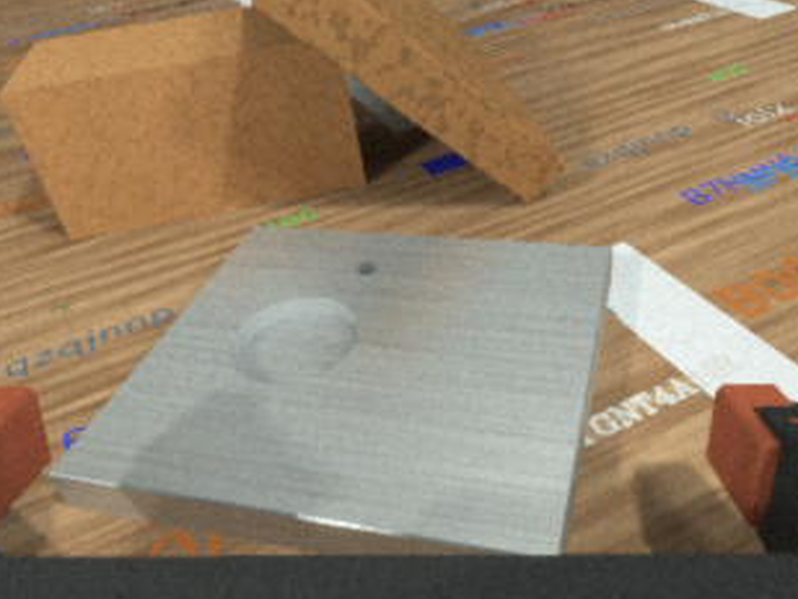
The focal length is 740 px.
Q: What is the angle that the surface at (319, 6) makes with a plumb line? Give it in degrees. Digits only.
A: 0
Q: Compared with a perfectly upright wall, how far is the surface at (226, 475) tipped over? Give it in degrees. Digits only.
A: 90
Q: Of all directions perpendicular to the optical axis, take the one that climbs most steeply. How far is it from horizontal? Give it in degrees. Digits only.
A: 53
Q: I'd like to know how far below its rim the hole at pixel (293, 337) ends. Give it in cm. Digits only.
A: 0.5
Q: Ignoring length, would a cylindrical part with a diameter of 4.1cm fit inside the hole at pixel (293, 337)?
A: no
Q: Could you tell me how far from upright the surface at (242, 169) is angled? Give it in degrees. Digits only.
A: 0
